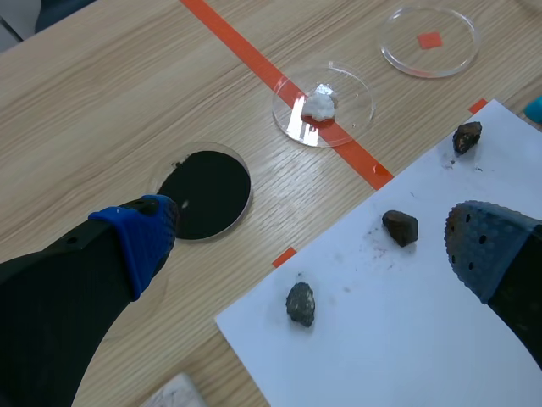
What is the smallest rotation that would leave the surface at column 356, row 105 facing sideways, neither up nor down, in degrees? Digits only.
89
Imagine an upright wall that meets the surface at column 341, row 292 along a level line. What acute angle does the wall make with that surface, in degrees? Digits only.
90
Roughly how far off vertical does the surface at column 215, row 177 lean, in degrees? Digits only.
87
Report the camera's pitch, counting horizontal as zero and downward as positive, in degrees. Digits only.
66
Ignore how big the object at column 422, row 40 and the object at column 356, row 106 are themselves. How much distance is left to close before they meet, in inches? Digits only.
1.3
